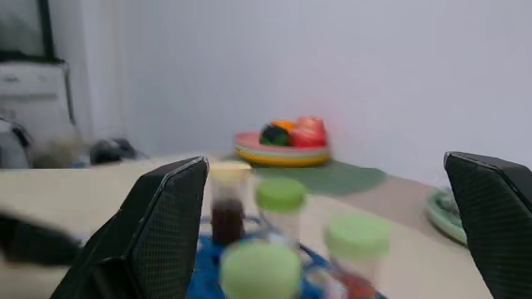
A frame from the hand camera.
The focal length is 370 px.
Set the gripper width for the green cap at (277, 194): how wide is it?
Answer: ~31 millimetres
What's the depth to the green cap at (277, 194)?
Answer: ~223 millimetres
